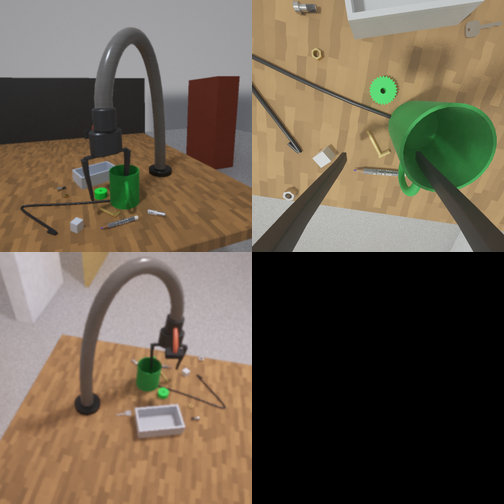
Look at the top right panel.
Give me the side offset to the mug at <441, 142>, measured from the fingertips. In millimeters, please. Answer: It's 92 millimeters right.
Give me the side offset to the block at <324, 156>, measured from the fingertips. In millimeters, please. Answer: It's 90 millimeters left.
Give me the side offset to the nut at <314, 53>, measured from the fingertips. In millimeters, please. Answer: It's 96 millimeters left.
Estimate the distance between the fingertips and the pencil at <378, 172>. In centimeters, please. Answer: About 7.0 centimeters from the pencil at <378, 172>.
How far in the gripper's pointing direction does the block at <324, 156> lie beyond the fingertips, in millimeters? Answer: 27 millimeters from the fingertips.
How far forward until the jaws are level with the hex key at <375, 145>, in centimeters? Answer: 4.5 centimeters from the fingertips.
